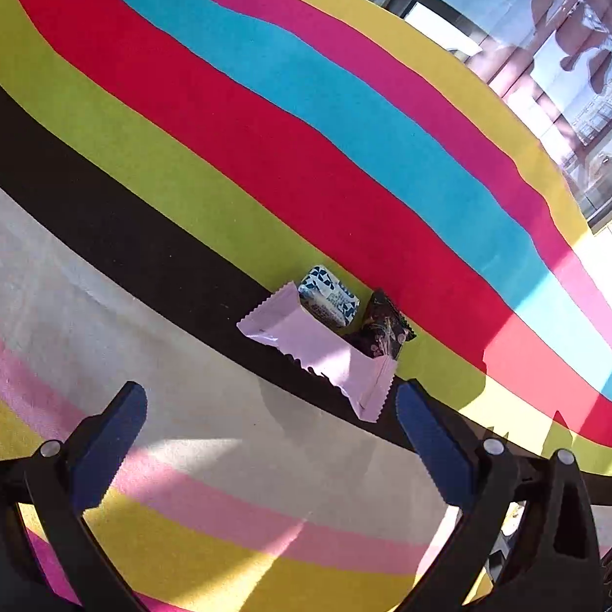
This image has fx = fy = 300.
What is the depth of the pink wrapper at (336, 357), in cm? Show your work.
Actual size ~ 8.3 cm
Edges: (261, 303), (387, 394)
Apparent size = sqrt((387 - 261)**2 + (394 - 303)**2) = 155 px
Depth = focal length * actual size / apparent size = 300 * 8.3 / 155 = 16.1 cm
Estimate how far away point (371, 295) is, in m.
0.188
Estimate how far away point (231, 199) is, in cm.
16.7
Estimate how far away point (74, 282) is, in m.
0.127
